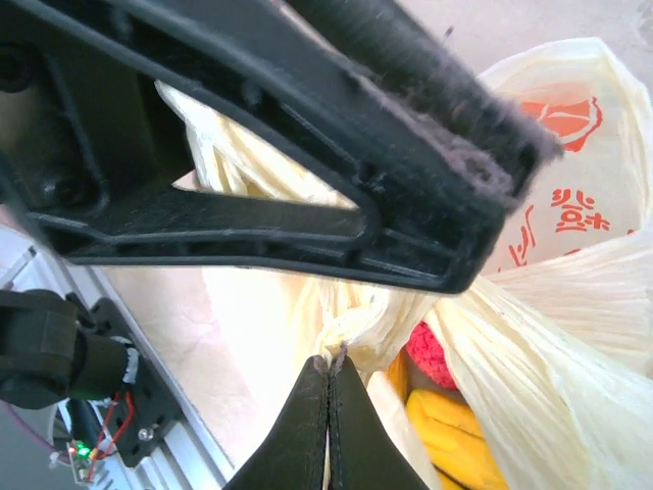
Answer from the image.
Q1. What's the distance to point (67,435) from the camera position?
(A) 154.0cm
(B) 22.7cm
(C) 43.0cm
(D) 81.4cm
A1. (C)

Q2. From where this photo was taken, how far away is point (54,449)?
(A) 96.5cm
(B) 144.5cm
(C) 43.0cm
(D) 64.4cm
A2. (C)

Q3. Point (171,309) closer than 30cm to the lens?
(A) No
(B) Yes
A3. (A)

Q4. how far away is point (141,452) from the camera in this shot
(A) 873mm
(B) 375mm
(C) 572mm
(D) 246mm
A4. (B)

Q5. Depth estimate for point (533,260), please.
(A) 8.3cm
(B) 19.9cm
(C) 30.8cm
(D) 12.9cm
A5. (C)

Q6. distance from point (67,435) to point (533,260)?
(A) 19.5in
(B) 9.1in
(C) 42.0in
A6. (A)

